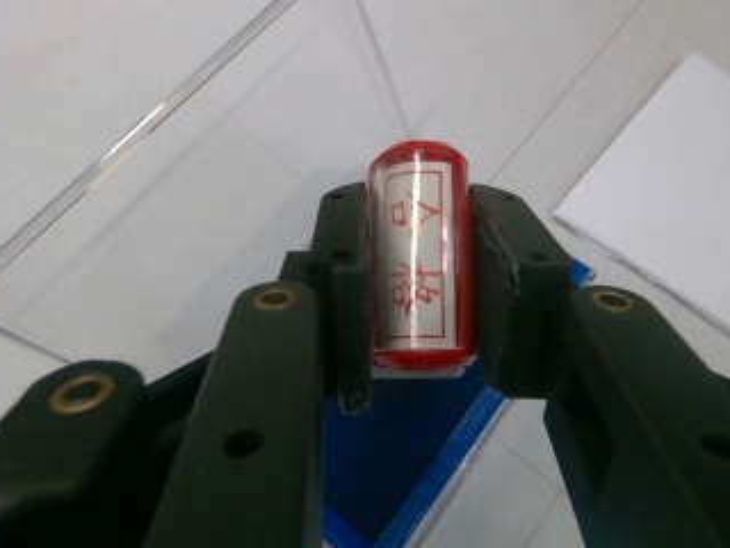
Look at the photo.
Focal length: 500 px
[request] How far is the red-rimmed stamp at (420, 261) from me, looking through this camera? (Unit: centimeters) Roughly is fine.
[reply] 10 cm.
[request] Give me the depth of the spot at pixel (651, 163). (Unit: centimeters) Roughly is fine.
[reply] 21 cm.
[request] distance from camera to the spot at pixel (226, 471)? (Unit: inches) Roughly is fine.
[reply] 2 in.
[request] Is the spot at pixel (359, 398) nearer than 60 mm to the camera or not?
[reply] No.
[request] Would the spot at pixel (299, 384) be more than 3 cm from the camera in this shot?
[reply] Yes.
